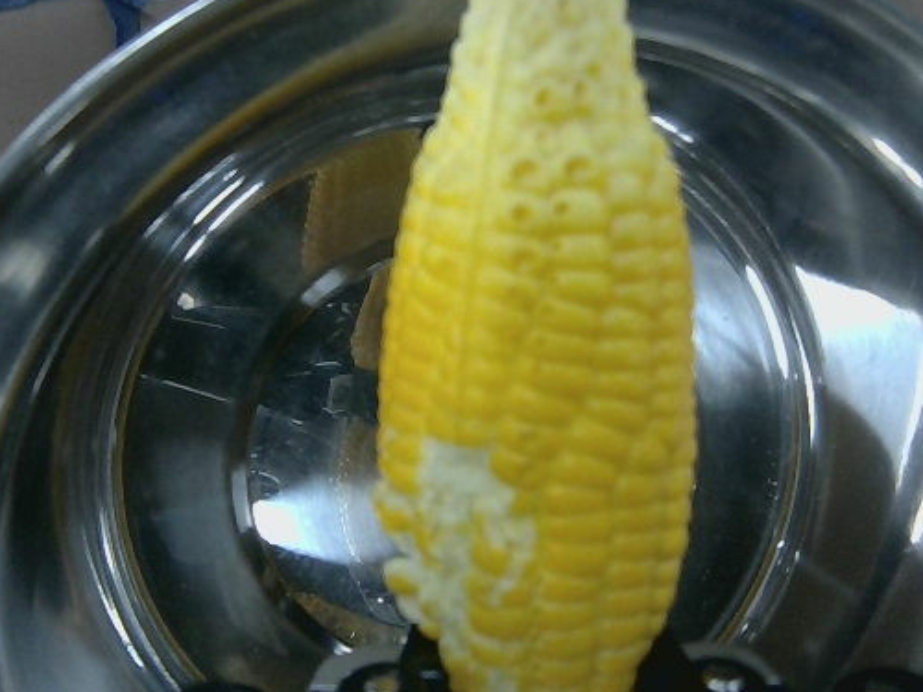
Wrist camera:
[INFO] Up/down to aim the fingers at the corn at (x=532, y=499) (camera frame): up
